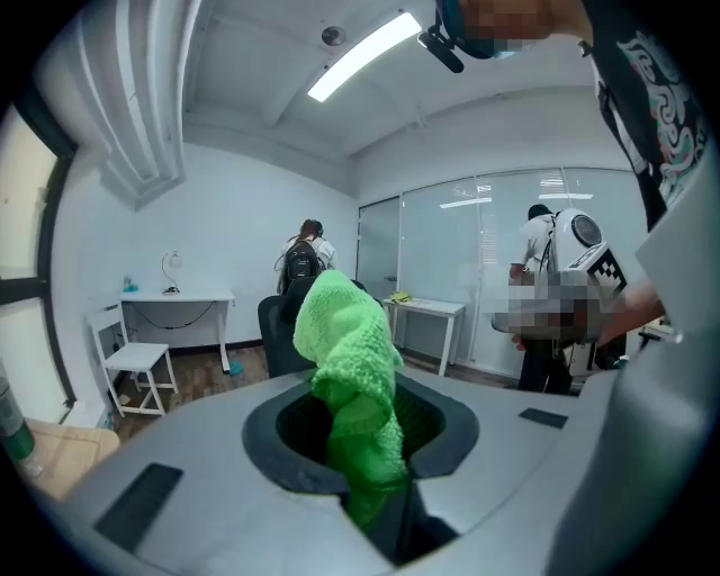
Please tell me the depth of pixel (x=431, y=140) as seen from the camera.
Close to 2.08 meters.

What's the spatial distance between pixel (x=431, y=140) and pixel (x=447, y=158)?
Roughly 0.48 meters in a straight line.

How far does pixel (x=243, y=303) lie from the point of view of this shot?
About 1.88 meters.

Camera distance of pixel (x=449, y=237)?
Roughly 2.08 meters.

